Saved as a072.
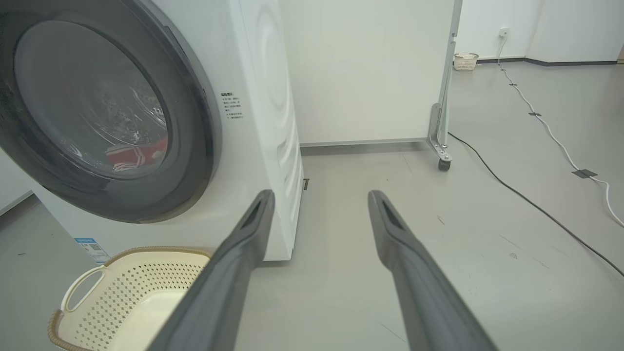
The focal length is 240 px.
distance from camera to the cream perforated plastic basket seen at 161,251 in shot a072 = 543 mm
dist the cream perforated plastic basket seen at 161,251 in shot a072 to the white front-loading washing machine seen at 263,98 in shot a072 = 416 mm
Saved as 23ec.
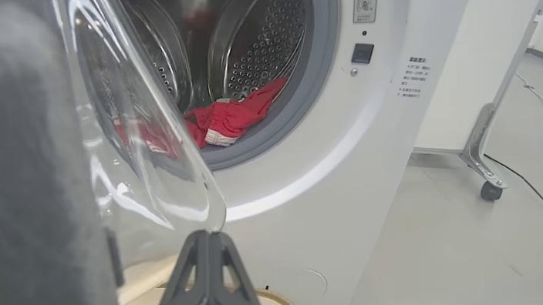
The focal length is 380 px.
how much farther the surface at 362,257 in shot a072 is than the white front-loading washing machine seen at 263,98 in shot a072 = 193 mm
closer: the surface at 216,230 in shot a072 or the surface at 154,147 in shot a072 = The surface at 154,147 in shot a072
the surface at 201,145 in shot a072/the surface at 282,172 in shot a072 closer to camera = The surface at 201,145 in shot a072
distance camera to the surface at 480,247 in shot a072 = 624 mm
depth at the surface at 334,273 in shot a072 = 606 mm
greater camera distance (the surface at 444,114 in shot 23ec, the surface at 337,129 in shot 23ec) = The surface at 444,114 in shot 23ec
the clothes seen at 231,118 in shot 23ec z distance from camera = 474 mm
